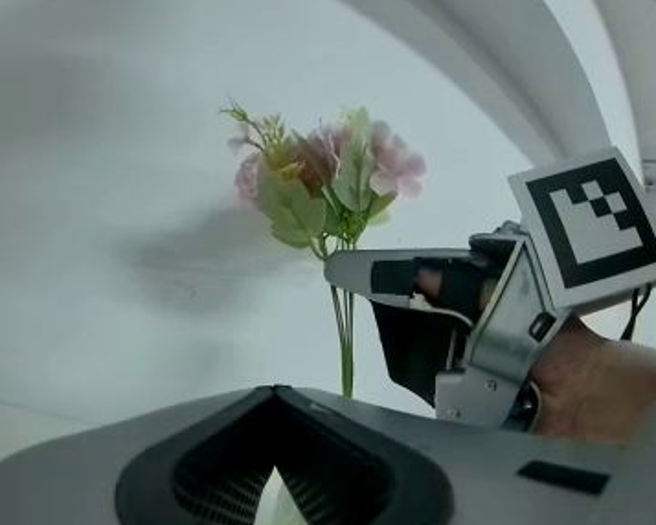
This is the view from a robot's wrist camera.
distance camera the surface at <113, 129>
a. 6.5 inches
b. 12.9 inches
c. 51.4 inches
d. 25.7 inches
Answer: a
distance camera the surface at <43, 357>
a. 5.6 inches
b. 9.8 inches
c. 17.3 inches
Answer: a
Let me know the depth of the surface at <155, 259>.
a. 10.9 inches
b. 15.6 inches
c. 5.3 inches
d. 7.6 inches
Answer: d
Between the surface at <193, 322> and the surface at <506, 184>, how much farther out is the latter?
a. 12.0 inches
b. 7.7 inches
Answer: a
From the camera, how far is the surface at <50, 182>?
a. 5.5 inches
b. 41.1 inches
c. 21.0 inches
d. 10.8 inches
Answer: a
need distance the surface at <155, 259> to the surface at <43, 357>
a. 5.0 inches
b. 0.9 inches
c. 2.9 inches
d. 1.7 inches
Answer: a
